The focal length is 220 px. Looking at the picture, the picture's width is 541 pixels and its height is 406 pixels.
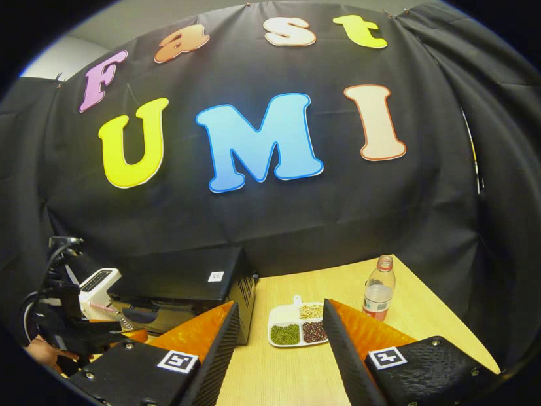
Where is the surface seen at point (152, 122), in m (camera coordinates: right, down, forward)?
(-0.389, -0.307, 0.564)

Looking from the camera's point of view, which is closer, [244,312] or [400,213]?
[244,312]

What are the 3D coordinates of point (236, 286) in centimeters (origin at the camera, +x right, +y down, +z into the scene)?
(-7.4, 20.1, 41.3)

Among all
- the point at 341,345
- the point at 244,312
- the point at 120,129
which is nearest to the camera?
the point at 341,345

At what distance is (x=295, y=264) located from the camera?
2.162 ft

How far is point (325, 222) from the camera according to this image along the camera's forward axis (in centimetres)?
62.9

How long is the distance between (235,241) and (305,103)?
528 millimetres

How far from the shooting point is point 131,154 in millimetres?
579

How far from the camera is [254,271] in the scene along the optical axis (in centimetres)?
66.4

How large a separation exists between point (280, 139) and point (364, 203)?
1.107 feet

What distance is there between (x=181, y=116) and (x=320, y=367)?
0.821m

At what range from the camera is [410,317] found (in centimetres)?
34.9

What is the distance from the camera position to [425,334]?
0.277m

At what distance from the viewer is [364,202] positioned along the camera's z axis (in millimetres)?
613

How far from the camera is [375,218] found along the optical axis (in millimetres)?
625

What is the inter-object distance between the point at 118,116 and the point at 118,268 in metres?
0.648

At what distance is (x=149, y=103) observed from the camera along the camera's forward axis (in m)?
0.550

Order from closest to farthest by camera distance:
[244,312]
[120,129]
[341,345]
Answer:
1. [341,345]
2. [244,312]
3. [120,129]

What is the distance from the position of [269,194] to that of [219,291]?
35.1 centimetres

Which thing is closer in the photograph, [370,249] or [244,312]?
[244,312]

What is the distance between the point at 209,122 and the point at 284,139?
0.235m

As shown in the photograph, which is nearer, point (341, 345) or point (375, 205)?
point (341, 345)

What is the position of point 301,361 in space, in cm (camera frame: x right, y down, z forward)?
(5.9, 36.1, 30.4)
